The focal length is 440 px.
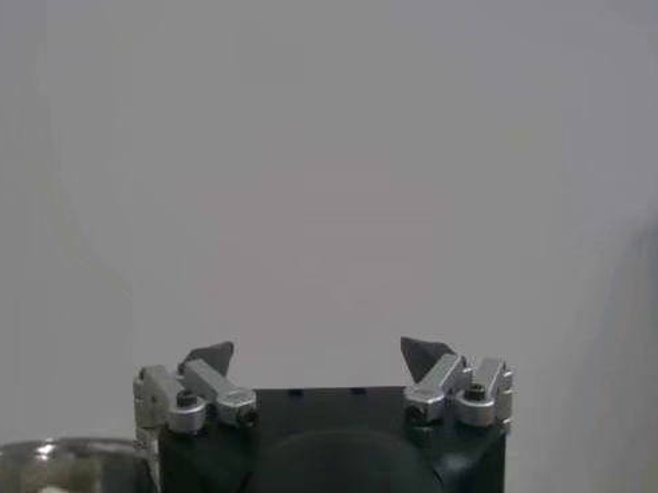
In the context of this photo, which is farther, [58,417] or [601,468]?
[58,417]

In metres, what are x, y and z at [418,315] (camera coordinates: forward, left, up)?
(0.616, -0.123, -0.096)

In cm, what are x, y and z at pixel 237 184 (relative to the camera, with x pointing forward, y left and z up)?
(66.1, 13.8, 9.4)

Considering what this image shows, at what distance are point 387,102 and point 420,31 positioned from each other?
11.9 cm

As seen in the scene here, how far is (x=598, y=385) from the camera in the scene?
588 mm

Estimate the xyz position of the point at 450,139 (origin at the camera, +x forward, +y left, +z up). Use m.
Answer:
(0.646, -0.174, 0.153)

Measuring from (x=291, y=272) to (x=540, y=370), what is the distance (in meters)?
0.361

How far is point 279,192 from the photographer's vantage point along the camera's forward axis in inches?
25.77

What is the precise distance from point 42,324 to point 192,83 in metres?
0.440

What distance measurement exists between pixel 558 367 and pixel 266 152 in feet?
1.658

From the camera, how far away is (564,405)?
586mm

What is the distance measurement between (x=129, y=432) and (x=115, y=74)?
554 mm

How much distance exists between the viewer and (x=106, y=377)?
0.638 meters

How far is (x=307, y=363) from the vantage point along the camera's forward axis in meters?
0.617

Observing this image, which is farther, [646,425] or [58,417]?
[58,417]

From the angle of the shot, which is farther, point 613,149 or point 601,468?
point 613,149

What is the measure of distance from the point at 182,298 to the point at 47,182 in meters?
0.290

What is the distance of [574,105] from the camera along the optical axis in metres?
0.642

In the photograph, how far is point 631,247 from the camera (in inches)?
24.01

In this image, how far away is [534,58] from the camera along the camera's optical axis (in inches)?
25.79

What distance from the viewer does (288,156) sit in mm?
661
